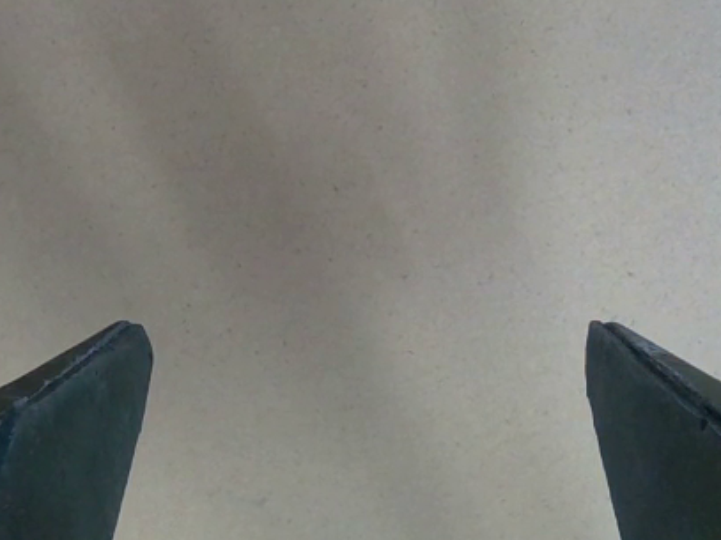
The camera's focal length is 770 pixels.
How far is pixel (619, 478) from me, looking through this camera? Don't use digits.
Thirteen centimetres
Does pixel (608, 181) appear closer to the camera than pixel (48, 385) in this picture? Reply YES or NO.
NO
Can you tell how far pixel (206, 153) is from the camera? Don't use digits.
Twenty-one centimetres
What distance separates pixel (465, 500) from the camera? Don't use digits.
Twenty-four centimetres
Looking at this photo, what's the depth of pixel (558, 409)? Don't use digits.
Twenty-three centimetres
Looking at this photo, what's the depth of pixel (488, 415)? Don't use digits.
Twenty-three centimetres
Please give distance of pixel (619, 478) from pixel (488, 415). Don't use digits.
Ten centimetres
